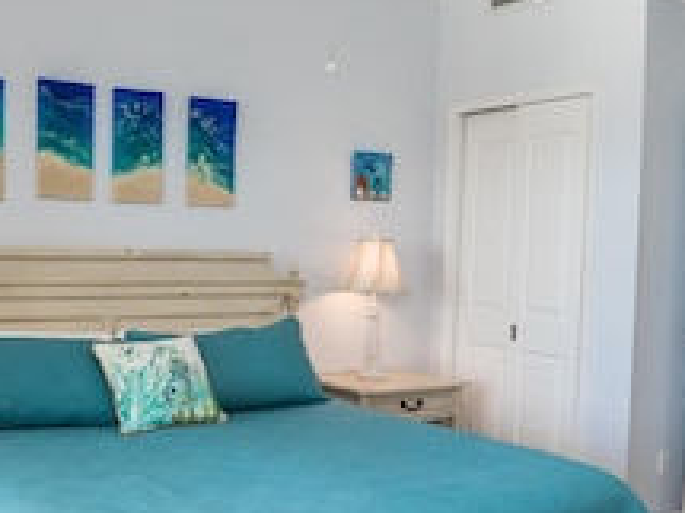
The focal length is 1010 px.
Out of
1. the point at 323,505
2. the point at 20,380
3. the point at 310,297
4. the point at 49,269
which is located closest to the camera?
the point at 323,505

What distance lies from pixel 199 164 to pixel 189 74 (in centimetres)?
40

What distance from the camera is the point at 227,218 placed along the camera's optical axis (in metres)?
4.74

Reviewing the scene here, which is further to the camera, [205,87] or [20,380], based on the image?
[205,87]

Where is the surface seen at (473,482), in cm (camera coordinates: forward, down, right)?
(291, 66, 37)

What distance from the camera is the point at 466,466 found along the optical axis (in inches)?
122

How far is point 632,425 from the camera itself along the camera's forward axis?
4.62 m

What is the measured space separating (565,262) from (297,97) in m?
1.50

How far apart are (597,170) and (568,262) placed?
44 cm

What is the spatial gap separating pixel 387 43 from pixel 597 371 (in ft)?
6.45

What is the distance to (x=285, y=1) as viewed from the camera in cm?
492

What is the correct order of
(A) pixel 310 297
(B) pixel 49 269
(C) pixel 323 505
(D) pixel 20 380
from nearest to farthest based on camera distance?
(C) pixel 323 505 → (D) pixel 20 380 → (B) pixel 49 269 → (A) pixel 310 297

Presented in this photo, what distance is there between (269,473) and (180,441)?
541mm

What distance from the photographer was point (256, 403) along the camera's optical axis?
403cm

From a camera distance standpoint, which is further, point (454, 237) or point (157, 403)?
point (454, 237)

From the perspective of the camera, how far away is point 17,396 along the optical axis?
11.4ft

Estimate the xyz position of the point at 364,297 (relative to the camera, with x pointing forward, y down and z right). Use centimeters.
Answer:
(520, 22, 10)

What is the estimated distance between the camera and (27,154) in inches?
163

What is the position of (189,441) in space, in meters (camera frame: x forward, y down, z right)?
(3.37, 0.63, -0.53)

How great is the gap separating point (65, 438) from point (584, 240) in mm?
2612

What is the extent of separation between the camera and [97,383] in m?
3.63

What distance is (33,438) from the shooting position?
10.8 ft

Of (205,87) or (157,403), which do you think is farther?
(205,87)
